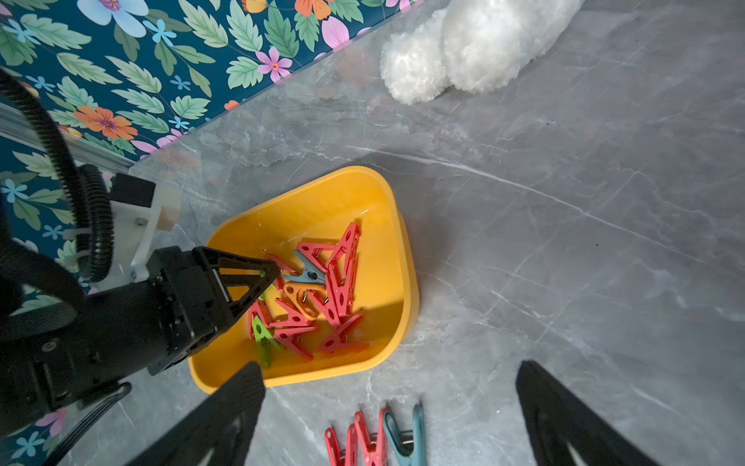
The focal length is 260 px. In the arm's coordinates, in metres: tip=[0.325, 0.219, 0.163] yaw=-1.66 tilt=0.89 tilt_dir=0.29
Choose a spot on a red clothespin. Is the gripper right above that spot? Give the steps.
Red clothespin: pixel (285, 335)
Going straight down, the gripper lands at: (458, 348)
Error right in the image ≈ -0.184 m
Error up in the image ≈ 0.007 m
Image right, in the arm's axes = (cos(yaw), sin(yaw)) = (cos(-1.66), sin(-1.66)) = (-0.089, -0.996)
Image up, in the arm's axes = (-sin(yaw), cos(yaw)) = (0.996, -0.089)
Move = error right * image right + error up * image up = -0.184 * (-0.089, -0.996) + 0.007 * (0.996, -0.089) = (0.023, 0.183) m
New position = tip + move = (0.325, 0.219) + (0.023, 0.183) = (0.348, 0.402) m
Distance to move = sqrt(0.023^2 + 0.183^2) = 0.184 m
Lined up (within 0.02 m)? 0.184 >= 0.02, so no
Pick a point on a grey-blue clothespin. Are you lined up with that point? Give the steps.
Grey-blue clothespin: pixel (311, 275)
Going straight down, the gripper lands at: (458, 348)
Error right in the image ≈ -0.152 m
Error up in the image ≈ 0.066 m
Image right, in the arm's axes = (cos(yaw), sin(yaw)) = (cos(-1.66), sin(-1.66)) = (-0.089, -0.996)
Image up, in the arm's axes = (-sin(yaw), cos(yaw)) = (0.996, -0.089)
Move = error right * image right + error up * image up = -0.152 * (-0.089, -0.996) + 0.066 * (0.996, -0.089) = (0.079, 0.146) m
New position = tip + move = (0.325, 0.219) + (0.079, 0.146) = (0.404, 0.365) m
Distance to move = sqrt(0.079^2 + 0.146^2) = 0.166 m
Lined up (within 0.02 m)? 0.166 >= 0.02, so no
